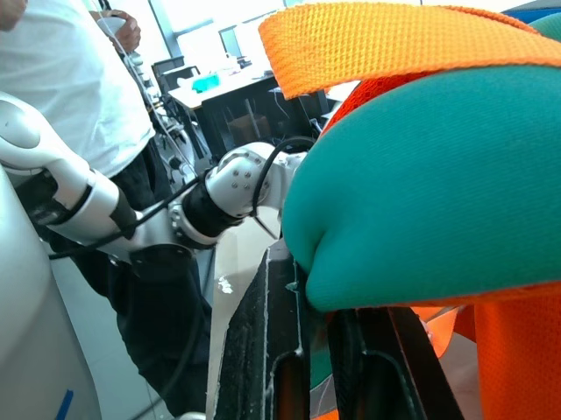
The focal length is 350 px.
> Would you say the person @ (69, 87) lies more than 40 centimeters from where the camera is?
yes
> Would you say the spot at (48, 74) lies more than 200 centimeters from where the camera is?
no
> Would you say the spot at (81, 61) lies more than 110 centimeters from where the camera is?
no
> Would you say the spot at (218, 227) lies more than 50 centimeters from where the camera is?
no
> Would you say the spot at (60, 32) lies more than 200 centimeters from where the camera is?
no
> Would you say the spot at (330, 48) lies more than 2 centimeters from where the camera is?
yes
